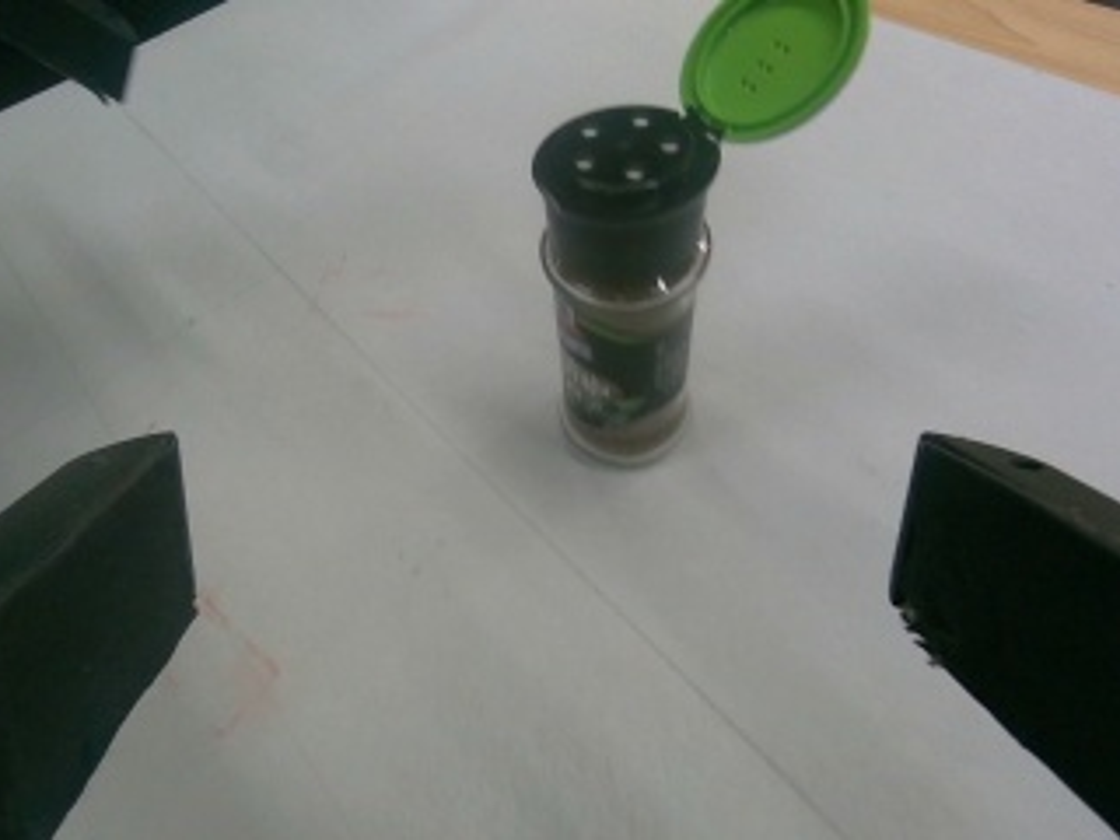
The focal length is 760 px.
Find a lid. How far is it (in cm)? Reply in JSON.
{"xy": [778, 47], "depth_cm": 16.7}
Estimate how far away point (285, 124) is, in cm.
38.6
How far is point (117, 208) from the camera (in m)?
0.366
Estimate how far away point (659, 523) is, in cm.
22.9
